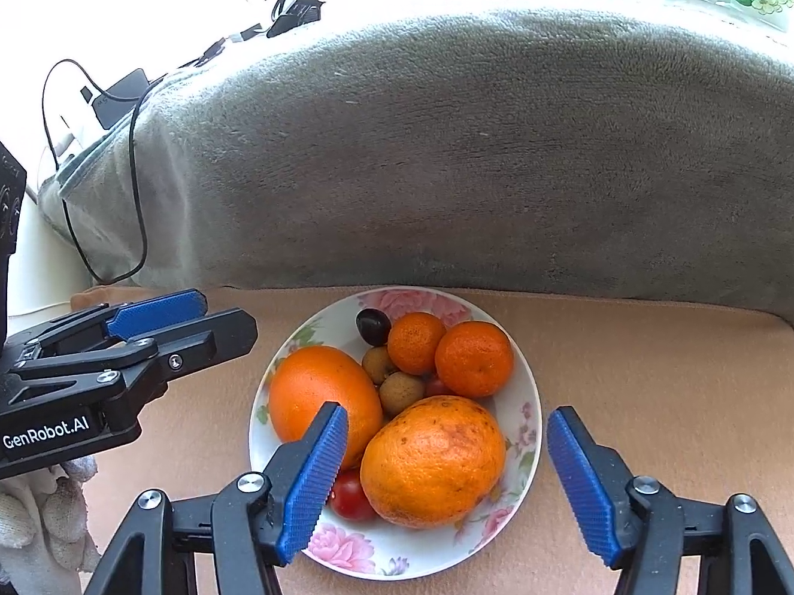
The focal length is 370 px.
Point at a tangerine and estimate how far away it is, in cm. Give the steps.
Location: (473, 355)
Endpoints: (435, 359), (514, 359)
Size in the image = 514 - 435 = 79 px
Real size ≈ 4.1 cm
Depth = focal length × real size / size in the image = 370 × 4.1 / 79 = 19.2 cm
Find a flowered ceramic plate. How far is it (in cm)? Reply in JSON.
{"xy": [377, 549], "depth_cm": 16.9}
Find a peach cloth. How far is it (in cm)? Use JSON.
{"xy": [700, 395], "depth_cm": 19.0}
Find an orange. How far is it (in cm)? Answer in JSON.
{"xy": [427, 468], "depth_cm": 14.1}
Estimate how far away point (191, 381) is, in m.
0.272
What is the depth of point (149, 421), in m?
0.260
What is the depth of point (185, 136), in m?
0.145
